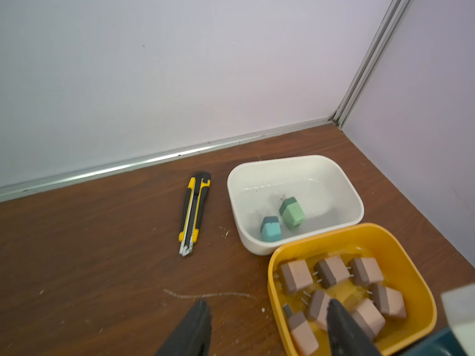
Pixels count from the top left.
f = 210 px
With 620 mm more along my pointing direction, would I still be short of the yellow-black utility knife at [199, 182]? -> no
how far left or right do the fingers have to go to be in line with the yellow-black utility knife
Give it in mm. -> left 129 mm
How much more forward travel do the fingers need to be level with the yellow tray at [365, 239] (mm)? -> approximately 252 mm
